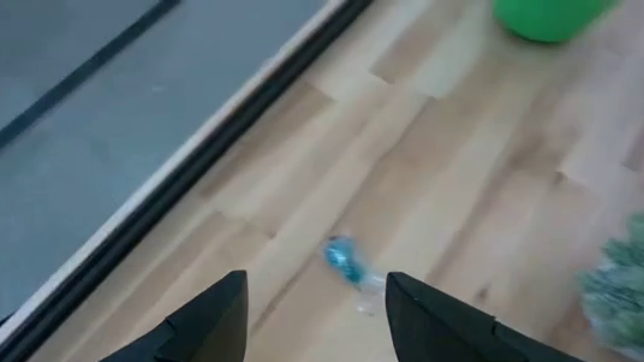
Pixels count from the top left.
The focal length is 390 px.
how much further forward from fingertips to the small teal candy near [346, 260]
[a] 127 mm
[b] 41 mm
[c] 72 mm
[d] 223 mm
[d]
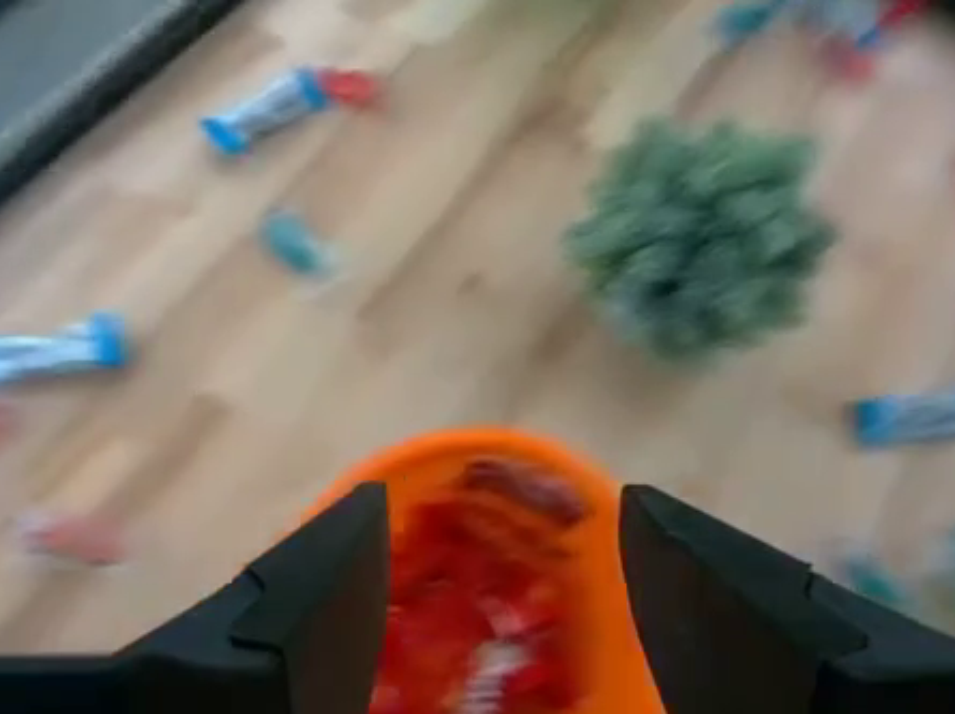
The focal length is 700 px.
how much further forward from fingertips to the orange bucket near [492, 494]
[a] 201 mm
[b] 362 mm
[a]
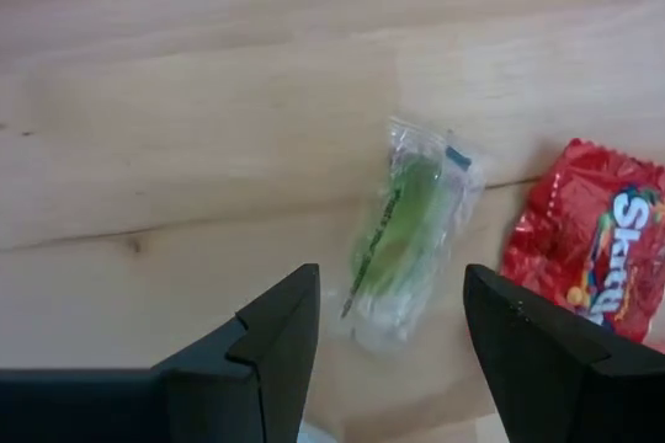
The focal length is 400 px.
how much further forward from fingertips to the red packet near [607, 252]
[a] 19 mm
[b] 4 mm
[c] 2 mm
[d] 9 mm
[a]
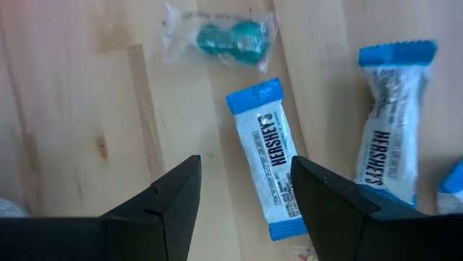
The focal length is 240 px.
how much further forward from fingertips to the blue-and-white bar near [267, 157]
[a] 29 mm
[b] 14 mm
[a]
